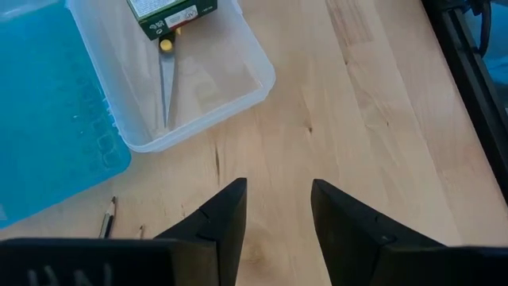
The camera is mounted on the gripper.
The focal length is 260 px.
- Reading the image line by line, starting at the top like a page of text, which of the blue lid @ 64,150 or the pencil @ 108,221 comes later?
- The pencil.
- To slide the pencil @ 108,221 to the horizontal centre of the photo, which way should it move, left or right?
- Right.
